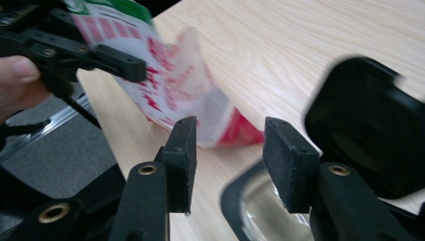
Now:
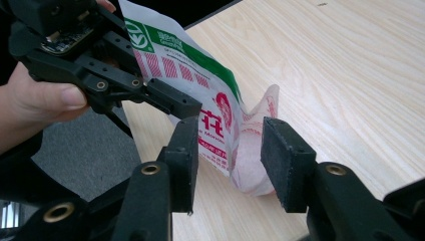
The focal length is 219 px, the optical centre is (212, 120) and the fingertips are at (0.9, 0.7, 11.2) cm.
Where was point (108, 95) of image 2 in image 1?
[58, 62]
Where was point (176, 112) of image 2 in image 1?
[125, 74]
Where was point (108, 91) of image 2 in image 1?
[58, 58]
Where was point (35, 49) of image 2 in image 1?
out of view
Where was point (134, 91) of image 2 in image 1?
[83, 57]
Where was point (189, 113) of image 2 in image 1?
[134, 74]
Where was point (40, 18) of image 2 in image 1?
out of view
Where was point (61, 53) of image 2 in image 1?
[7, 26]
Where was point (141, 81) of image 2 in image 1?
[88, 48]
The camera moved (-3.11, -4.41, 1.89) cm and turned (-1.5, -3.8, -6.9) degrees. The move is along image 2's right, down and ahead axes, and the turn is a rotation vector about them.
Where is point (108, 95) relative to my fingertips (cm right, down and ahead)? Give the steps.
In image 1: (58, 62)
Lens distortion: small
With the camera's turn undone = (58, 62) rotated by (1.5, 3.8, 6.9) degrees = (86, 42)
Shift in y = 42 − 95 = -53 px
Pixels from centre = 42 − 120 = -78 px
Depth = (focal length × move down − pixels from centre × move ahead) ÷ shift = (219 × (-4.41) − (-78) × 1.89) ÷ (-53) = (-965.79 − (-147.42)) ÷ (-53) = -818.37 ÷ (-53) = 15.4 cm
Right of the camera = (x − centre x) × depth ÷ focal length = (108 − 212) × 15.4 ÷ 219 = -7.3 cm
Down from the camera = (y − centre y) × depth ÷ focal length = (95 − 120) × 15.4 ÷ 219 = -1.8 cm
Offset = (right, down, depth) − fingertips = (-7.3, -1.8, 15.4) − (0.9, 0.7, 11.2) = (-8.2, -2.5, 4.2) cm
Between the fingers? no
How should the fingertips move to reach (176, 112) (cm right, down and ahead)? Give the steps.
In image 1: (125, 74)
Lens distortion: small
With the camera's turn undone = (125, 74) rotated by (1.5, 3.8, 6.9) degrees = (147, 60)
Shift in y = 60 − 112 = -52 px
Pixels from centre = 60 − 120 = -60 px
Depth = (focal length × move down − pixels from centre × move ahead) ÷ shift = (219 × (-4.41) − (-60) × 1.89) ÷ (-52) = (-965.79 − (-113.4)) ÷ (-52) = -852.39 ÷ (-52) = 16.4 cm
Right of the camera = (x − centre x) × depth ÷ focal length = (176 − 212) × 16.4 ÷ 219 = -2.7 cm
Down from the camera = (y − centre y) × depth ÷ focal length = (112 − 120) × 16.4 ÷ 219 = -0.6 cm
Offset = (right, down, depth) − fingertips = (-2.7, -0.6, 16.4) − (0.9, 0.7, 11.2) = (-3.6, -1.3, 5.2) cm
Between the fingers? no
